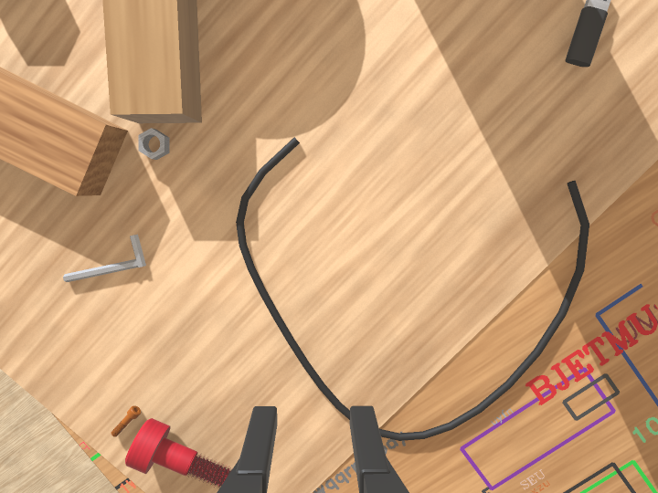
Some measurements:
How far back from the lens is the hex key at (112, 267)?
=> Around 28.9 centimetres
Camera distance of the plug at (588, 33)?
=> Around 26.0 centimetres
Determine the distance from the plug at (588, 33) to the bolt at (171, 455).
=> Around 35.6 centimetres
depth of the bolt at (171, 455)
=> Around 28.6 centimetres
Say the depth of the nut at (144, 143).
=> Around 27.7 centimetres
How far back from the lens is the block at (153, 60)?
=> Around 24.2 centimetres
